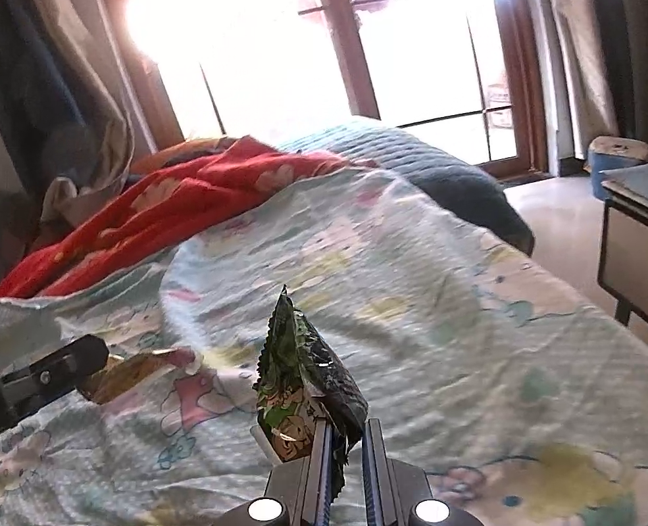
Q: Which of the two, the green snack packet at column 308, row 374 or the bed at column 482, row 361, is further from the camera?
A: I'd go with the bed.
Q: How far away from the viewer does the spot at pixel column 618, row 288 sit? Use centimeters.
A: Looks like 74 centimeters.
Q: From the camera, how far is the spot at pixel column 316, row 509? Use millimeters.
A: Depth: 71 millimeters.
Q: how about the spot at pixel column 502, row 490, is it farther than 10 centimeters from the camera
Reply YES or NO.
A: YES
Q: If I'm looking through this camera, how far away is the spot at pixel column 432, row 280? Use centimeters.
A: The depth is 28 centimeters.
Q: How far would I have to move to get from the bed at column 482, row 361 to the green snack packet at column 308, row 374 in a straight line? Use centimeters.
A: They're about 12 centimeters apart.
